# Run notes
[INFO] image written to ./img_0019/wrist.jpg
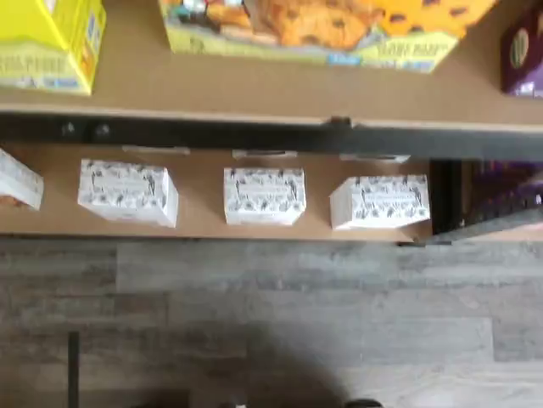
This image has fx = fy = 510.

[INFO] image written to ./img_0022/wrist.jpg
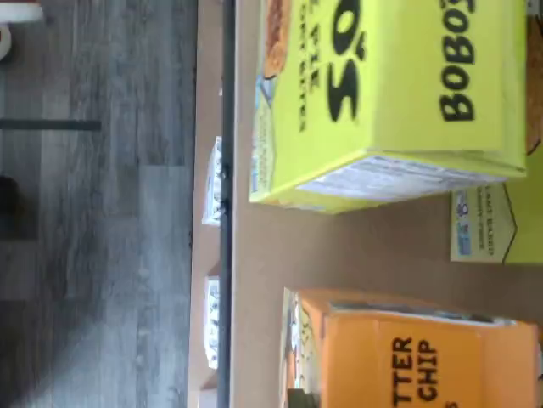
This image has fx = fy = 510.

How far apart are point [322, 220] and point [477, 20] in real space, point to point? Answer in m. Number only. 0.16
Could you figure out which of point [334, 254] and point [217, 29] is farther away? point [217, 29]
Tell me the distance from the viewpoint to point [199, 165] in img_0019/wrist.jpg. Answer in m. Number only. 0.95
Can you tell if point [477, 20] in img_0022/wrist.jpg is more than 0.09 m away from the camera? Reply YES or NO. YES
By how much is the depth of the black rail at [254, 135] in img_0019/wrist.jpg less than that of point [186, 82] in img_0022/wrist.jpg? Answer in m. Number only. 0.68
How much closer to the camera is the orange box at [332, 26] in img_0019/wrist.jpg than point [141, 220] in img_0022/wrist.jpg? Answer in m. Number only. 0.71
